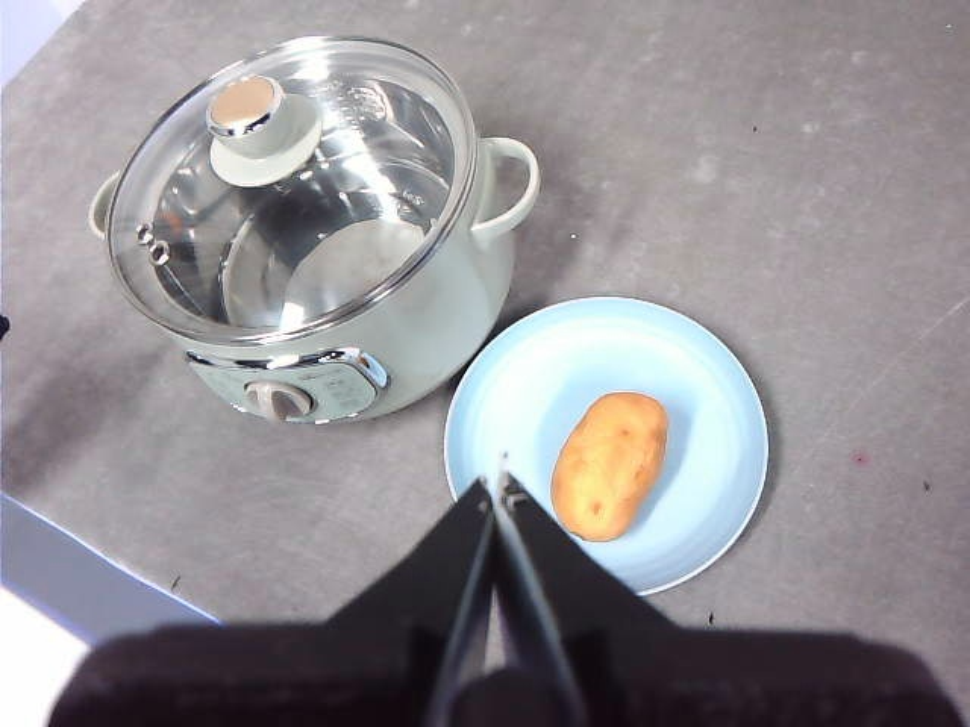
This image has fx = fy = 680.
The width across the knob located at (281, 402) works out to 4 cm.
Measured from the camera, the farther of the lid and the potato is the lid.
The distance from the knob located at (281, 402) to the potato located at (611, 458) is 20 cm.
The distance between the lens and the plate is 48 cm.
